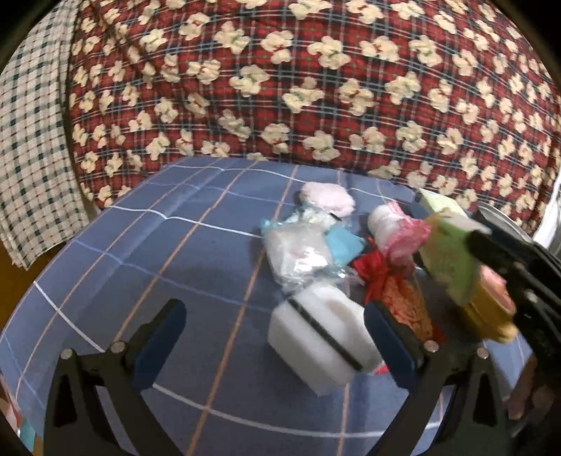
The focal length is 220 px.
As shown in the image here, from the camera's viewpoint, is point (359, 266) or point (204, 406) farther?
point (359, 266)

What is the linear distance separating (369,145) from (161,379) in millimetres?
489

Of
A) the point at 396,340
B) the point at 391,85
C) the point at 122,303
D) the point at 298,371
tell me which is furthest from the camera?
the point at 391,85

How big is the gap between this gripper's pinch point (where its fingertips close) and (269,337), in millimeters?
37

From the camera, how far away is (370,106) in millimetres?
327

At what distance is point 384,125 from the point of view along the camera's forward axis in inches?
13.67

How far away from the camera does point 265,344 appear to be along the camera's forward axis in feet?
0.482

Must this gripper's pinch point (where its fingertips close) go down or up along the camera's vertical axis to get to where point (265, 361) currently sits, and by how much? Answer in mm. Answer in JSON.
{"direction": "down", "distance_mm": 52}

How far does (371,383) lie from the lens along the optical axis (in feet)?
0.397

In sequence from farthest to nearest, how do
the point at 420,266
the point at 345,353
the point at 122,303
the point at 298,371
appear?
the point at 420,266
the point at 122,303
the point at 298,371
the point at 345,353

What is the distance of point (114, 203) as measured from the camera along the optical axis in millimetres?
285

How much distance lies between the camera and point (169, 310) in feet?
0.289

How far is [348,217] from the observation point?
11.42 inches

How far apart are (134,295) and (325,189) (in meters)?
0.268

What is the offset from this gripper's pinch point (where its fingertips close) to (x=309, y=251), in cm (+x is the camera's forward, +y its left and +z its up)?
(4.1, -2.8, 2.5)

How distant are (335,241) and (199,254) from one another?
5.48 inches

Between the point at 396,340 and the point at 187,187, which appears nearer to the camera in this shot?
the point at 396,340

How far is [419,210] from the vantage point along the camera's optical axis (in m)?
0.292

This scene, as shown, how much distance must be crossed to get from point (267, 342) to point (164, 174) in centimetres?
38.4

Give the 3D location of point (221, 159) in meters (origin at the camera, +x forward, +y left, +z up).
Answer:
(0.455, 0.121, 0.183)

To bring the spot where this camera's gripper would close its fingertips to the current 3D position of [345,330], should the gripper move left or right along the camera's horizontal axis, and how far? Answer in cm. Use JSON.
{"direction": "right", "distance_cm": 4.1}

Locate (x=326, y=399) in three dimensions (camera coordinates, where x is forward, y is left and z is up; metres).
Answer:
(0.114, -0.035, -0.109)

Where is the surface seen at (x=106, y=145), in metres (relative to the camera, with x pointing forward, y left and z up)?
(0.467, 0.525, 0.295)

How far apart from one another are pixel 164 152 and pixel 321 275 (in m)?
0.545

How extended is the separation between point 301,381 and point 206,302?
0.329 ft

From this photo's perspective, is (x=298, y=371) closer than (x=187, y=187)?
Yes

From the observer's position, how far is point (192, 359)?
130 mm
